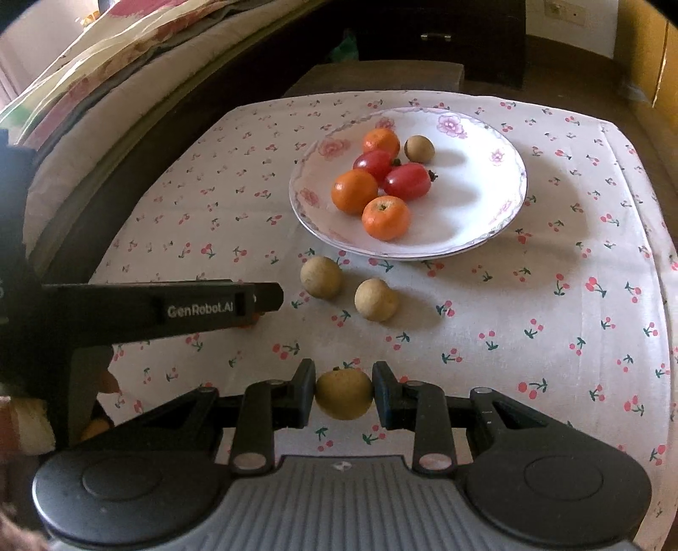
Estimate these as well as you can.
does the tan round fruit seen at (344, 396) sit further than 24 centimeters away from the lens no
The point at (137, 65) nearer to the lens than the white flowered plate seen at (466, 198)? no
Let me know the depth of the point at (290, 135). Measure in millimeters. about 345 millimeters
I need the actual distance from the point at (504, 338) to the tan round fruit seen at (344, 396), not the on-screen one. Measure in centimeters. about 11.5 centimeters
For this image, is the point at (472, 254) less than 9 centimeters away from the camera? no
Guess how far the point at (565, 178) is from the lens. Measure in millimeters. about 221 millimeters
